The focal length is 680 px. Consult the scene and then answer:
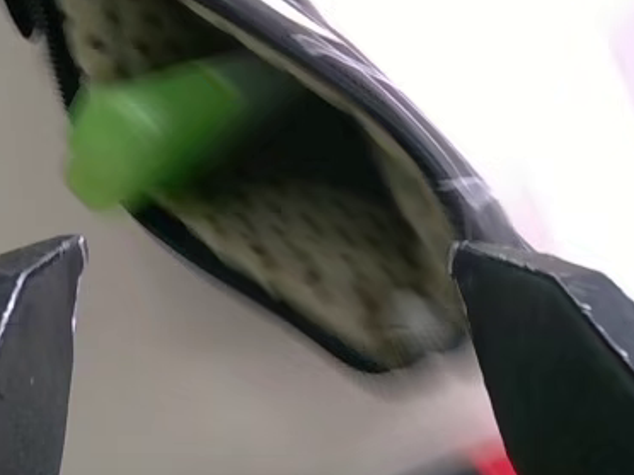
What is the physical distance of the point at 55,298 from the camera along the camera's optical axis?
8.3 cm

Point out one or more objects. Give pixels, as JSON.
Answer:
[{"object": "highlighter", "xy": [152, 126]}]

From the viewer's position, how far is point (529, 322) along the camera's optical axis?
85 mm

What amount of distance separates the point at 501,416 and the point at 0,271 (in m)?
0.07

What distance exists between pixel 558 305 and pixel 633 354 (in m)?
0.01

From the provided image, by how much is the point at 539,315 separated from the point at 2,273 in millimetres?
63

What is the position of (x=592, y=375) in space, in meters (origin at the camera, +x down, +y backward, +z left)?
(0.014, -0.074, -0.027)

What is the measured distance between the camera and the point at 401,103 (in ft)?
0.43

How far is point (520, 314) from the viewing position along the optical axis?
8.8 centimetres

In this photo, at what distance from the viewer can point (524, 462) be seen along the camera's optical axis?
88 millimetres

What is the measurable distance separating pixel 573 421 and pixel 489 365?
0.80 inches

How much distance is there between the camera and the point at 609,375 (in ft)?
0.23

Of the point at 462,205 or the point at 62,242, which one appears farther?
the point at 462,205

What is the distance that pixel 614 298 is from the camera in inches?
3.10

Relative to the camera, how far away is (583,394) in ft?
0.25

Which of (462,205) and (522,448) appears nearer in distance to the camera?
(522,448)

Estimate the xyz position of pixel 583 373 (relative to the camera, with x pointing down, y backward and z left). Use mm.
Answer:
(14, -75, -27)
